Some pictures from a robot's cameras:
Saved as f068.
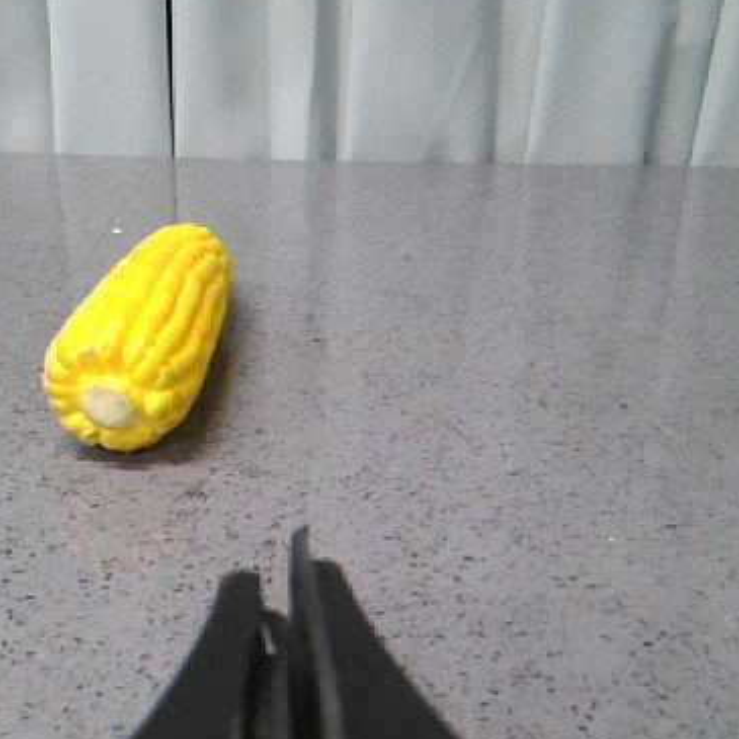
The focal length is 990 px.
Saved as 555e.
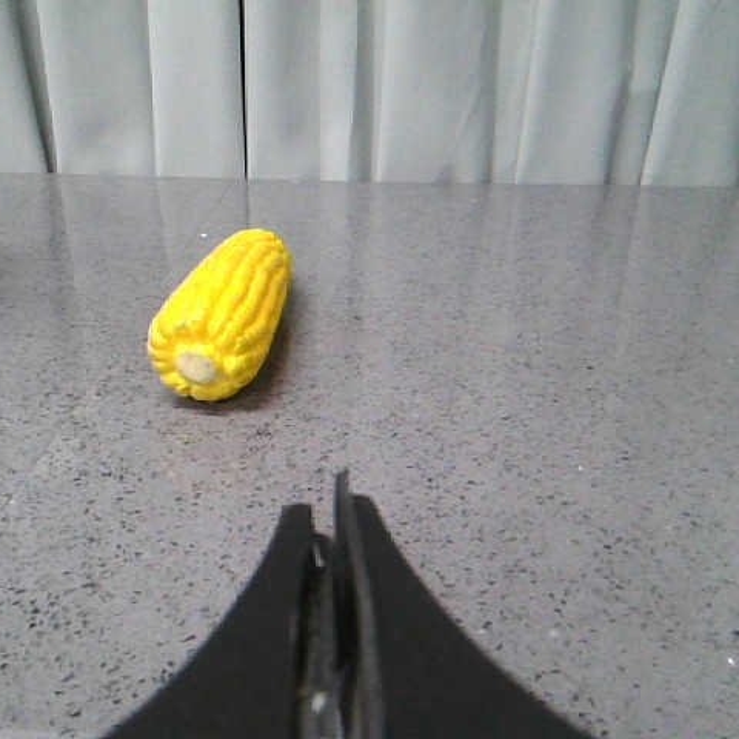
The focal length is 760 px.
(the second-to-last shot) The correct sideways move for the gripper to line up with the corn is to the left.
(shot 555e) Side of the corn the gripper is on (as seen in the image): right
